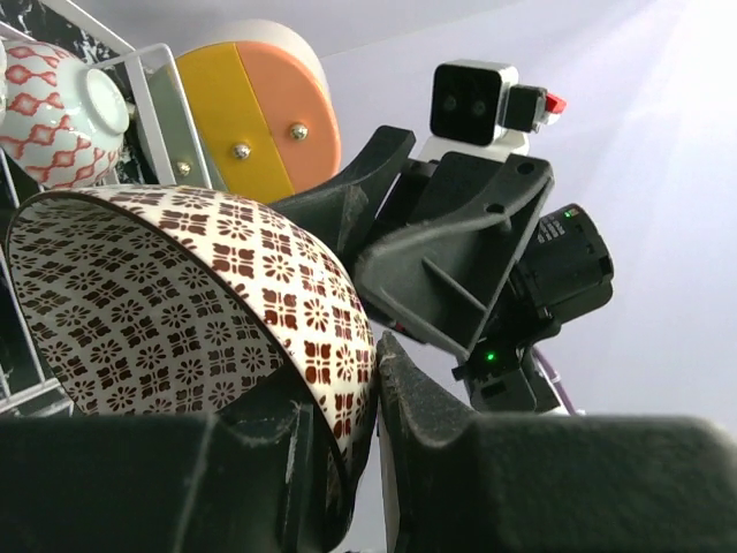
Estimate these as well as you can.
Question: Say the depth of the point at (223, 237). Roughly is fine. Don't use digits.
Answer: Nine centimetres

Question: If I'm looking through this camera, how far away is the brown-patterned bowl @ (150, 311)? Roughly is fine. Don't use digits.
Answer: Fifteen centimetres

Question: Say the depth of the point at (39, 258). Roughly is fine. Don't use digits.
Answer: Twelve centimetres

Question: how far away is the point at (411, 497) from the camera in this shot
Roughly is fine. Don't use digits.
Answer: Five centimetres

